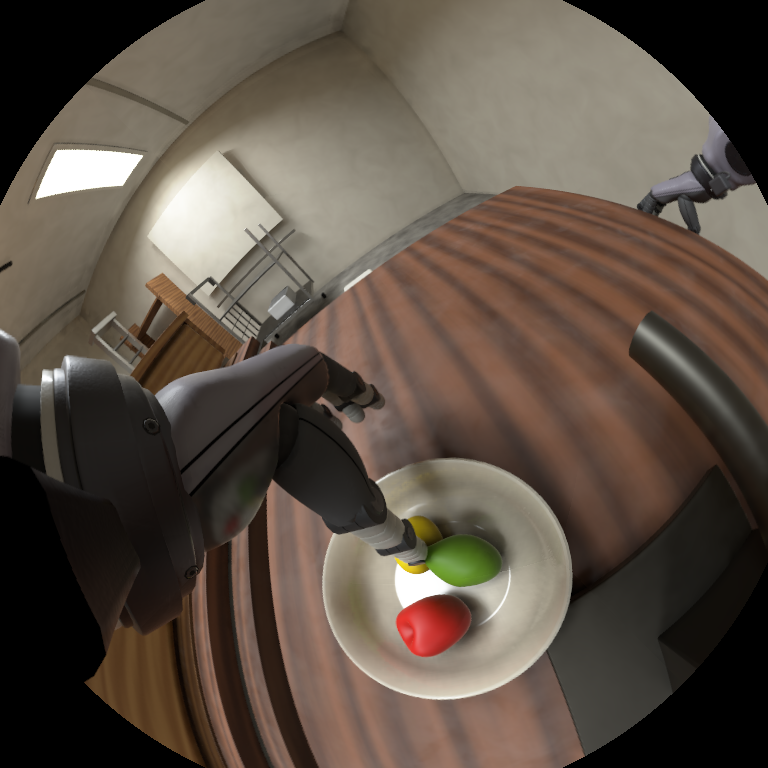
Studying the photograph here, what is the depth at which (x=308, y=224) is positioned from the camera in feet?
9.841

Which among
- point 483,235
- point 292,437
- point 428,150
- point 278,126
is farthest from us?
point 428,150

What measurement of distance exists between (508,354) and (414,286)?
0.213 meters

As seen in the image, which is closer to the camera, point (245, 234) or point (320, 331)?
point (320, 331)

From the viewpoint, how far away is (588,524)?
4.09 inches

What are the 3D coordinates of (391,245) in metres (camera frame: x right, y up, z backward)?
(0.102, 1.877, -3.111)

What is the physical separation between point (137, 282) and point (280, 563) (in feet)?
16.043

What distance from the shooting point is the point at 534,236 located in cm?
28.3

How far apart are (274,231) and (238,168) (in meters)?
1.150

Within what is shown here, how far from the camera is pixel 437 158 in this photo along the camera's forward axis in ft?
8.813

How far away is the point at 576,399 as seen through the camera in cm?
15.3

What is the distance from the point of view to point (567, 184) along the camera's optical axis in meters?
1.380

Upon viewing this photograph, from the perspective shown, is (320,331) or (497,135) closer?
(320,331)

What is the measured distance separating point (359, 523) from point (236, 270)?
410.2 cm

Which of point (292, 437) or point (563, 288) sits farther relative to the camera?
point (563, 288)

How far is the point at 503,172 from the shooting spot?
2.015 m

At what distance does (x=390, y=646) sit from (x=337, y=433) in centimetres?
15.6

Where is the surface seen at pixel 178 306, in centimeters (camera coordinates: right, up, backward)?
(-292.1, 110.2, -268.5)

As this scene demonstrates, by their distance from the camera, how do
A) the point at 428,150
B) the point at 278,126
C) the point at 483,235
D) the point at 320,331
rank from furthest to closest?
the point at 428,150
the point at 278,126
the point at 320,331
the point at 483,235

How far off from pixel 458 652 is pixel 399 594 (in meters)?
0.061

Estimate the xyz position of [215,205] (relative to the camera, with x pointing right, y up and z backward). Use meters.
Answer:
(-2.255, 2.389, -2.291)

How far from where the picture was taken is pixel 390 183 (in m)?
2.862

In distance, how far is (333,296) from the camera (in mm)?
3086
